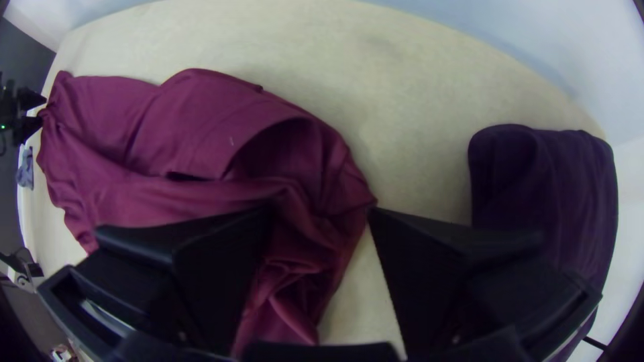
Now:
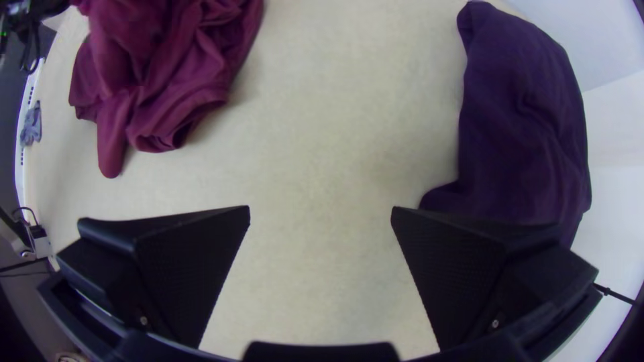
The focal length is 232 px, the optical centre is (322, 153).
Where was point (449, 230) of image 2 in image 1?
on the gripper
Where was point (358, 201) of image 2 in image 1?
out of view
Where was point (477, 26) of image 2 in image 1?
[501, 184]
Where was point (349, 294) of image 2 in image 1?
out of view
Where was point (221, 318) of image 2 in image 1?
out of view
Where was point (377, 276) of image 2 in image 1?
out of view
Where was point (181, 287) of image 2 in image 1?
on the gripper
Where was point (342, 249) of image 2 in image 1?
out of view
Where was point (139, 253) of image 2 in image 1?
on the gripper
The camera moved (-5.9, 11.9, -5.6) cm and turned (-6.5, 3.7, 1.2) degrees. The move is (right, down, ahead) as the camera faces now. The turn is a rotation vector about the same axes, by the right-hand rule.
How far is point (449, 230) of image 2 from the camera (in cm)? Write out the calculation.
In image 1: it moves with the camera, so can't triangulate
Estimated depth ~ 6.2 cm
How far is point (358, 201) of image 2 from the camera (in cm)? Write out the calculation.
In image 1: out of view, so can't triangulate
Estimated depth ~ 18.2 cm
